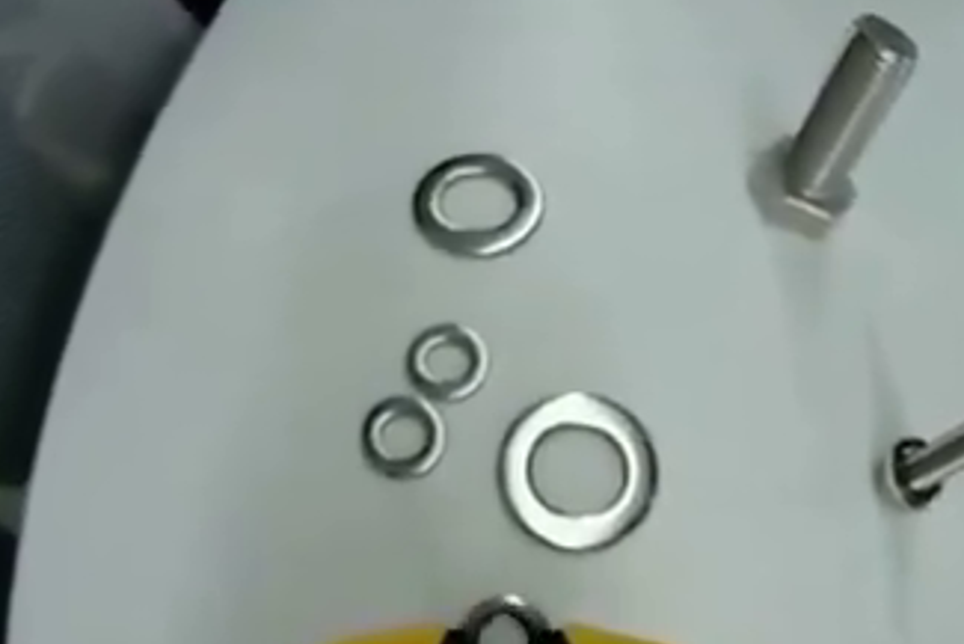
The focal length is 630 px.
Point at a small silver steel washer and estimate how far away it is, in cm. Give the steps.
Pixel: (446, 336)
Edges: (407, 362), (487, 362)
Size in the image = 487 − 407 = 80 px
True size ≈ 1.9 cm
Distance = focal length × true size ÷ size in the image = 630 × 1.9 ÷ 80 = 15.0 cm
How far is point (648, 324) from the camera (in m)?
0.16
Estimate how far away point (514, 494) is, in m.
0.14
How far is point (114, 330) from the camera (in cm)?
15.7
